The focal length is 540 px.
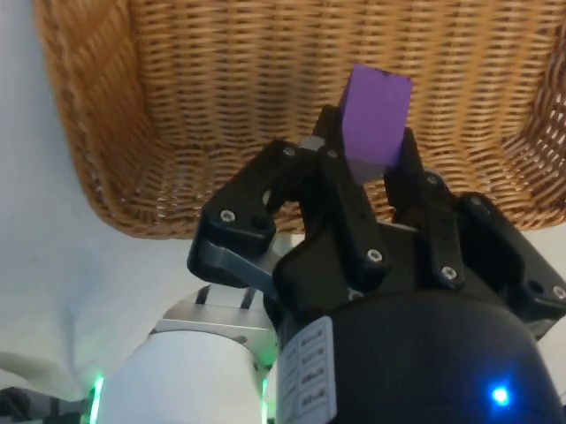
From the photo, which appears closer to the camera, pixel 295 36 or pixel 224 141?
pixel 295 36

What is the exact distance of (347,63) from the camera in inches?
12.35

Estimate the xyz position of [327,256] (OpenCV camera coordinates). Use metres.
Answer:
(0.012, 0.010, 0.146)

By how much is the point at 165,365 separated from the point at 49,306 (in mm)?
110

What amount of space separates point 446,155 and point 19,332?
387 millimetres

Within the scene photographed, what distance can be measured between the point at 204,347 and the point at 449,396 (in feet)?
1.287

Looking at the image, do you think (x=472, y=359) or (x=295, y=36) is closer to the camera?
(x=472, y=359)

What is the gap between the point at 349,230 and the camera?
146mm

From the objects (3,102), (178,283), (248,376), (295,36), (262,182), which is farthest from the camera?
(248,376)

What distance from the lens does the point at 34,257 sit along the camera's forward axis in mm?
418

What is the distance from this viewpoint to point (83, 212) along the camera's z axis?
1.286ft

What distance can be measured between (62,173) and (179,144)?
87 millimetres

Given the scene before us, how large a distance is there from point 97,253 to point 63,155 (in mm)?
92

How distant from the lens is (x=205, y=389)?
1.480 ft

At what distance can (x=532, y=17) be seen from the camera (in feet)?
1.002

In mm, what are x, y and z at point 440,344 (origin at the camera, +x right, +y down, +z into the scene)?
(31, 25, 109)

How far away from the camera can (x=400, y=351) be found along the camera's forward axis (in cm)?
10.7

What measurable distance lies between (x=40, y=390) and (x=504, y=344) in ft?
1.604

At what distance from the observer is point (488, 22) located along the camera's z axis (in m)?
0.305

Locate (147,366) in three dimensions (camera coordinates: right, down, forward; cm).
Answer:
(-11.7, 12.3, 46.0)

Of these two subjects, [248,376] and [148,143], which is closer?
[148,143]

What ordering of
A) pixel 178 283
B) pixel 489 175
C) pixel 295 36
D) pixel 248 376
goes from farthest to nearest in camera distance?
pixel 248 376, pixel 178 283, pixel 489 175, pixel 295 36

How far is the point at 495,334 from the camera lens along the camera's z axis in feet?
0.378
